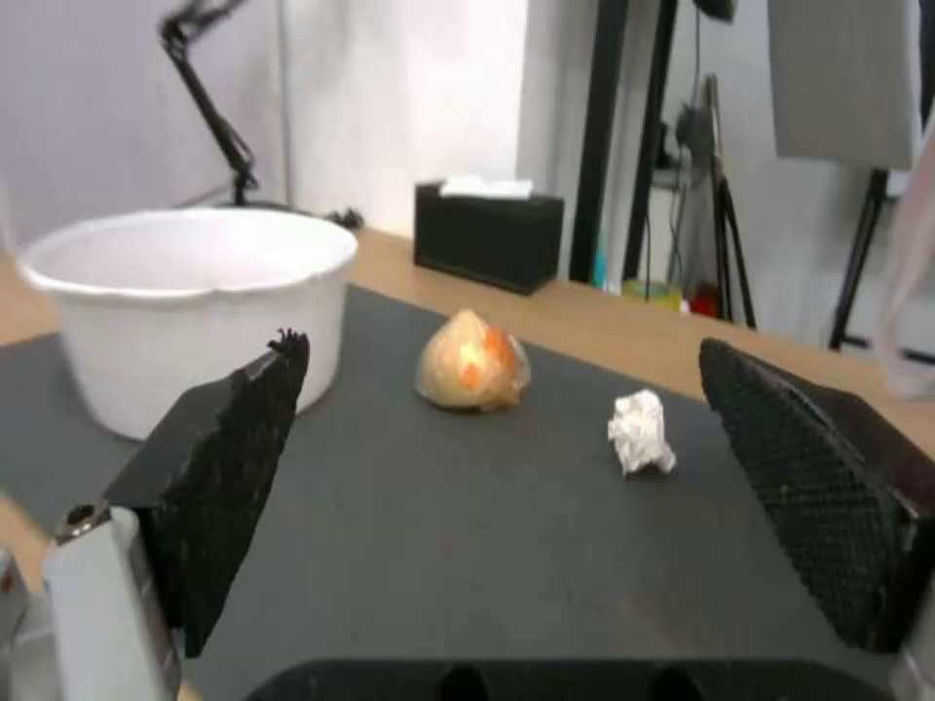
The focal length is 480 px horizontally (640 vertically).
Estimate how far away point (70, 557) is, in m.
0.062
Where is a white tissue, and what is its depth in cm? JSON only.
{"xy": [638, 424], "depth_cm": 33.6}
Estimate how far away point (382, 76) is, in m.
0.863
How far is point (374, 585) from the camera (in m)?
0.259
